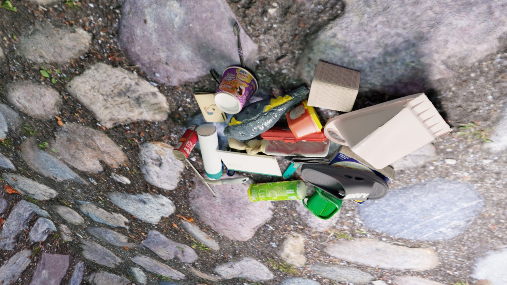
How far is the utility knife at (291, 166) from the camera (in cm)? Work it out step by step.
Edge pixels: (288, 156), (288, 178)
Real size across the view ≈ 7.6 cm
Apparent size = 178 - 156 = 22 px
Focal length ≈ 360 px
Distance from the camera = focal length × real size / apparent size = 360 × 7.6 / 22 = 124.4 cm
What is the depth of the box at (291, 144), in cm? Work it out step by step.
Edge pixels: (262, 138), (329, 141)
Real size across the view ≈ 20.2 cm
Apparent size = √((329 - 262)² + (141 - 138)²) = 67 px
Distance from the camera = focal length × real size / apparent size = 360 × 20.2 / 67 = 108.5 cm
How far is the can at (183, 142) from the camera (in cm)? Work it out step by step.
Edge pixels: (197, 125), (176, 159)
Real size across the view ≈ 13.4 cm
Apparent size = √((197 - 176)² + (159 - 125)²) = 40 px
Distance from the camera = focal length × real size / apparent size = 360 × 13.4 / 40 = 120.6 cm
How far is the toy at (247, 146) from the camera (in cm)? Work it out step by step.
Edge pixels: (228, 145), (265, 147)
Real size across the view ≈ 12.2 cm
Apparent size = √((265 - 228)² + (147 - 145)²) = 37 px
Distance from the camera = focal length × real size / apparent size = 360 × 12.2 / 37 = 118.7 cm
